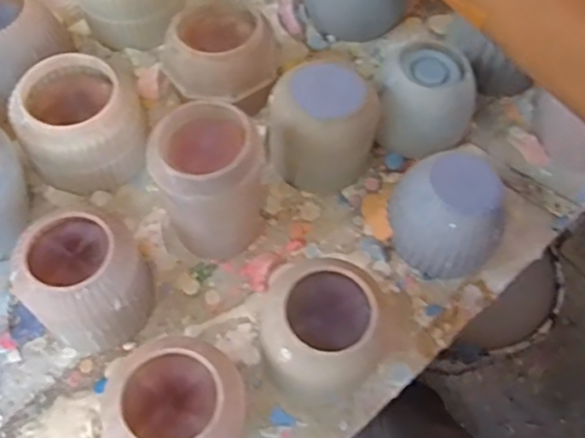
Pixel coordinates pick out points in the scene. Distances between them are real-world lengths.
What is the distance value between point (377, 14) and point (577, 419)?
3.126ft

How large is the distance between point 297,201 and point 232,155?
0.11 meters

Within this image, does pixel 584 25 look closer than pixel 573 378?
Yes

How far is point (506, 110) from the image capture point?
1.745 ft

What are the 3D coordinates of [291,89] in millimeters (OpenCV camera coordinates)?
(-1, -92, 439)

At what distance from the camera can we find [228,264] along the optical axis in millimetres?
456

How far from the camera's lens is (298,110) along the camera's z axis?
0.43 m

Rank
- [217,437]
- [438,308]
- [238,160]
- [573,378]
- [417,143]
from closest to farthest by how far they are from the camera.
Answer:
[217,437]
[238,160]
[438,308]
[417,143]
[573,378]

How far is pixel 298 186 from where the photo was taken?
48.3 centimetres

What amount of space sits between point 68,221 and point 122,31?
236mm

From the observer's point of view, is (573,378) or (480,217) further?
(573,378)

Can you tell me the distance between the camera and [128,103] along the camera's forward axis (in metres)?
0.46

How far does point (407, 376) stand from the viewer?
422 mm

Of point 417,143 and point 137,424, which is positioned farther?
point 417,143

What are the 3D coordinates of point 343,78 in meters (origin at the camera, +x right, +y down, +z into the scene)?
(0.036, -0.099, 0.435)

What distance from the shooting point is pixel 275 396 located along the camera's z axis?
41.1 cm

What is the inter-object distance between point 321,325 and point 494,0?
22.2 centimetres

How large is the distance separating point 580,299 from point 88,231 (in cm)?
118.4

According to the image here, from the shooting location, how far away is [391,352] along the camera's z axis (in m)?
0.43

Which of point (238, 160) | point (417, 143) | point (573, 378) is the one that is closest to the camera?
point (238, 160)

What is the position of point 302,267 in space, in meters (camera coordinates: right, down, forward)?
(0.006, 0.029, 0.374)

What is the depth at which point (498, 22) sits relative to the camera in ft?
1.24

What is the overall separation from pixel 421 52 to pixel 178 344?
298mm
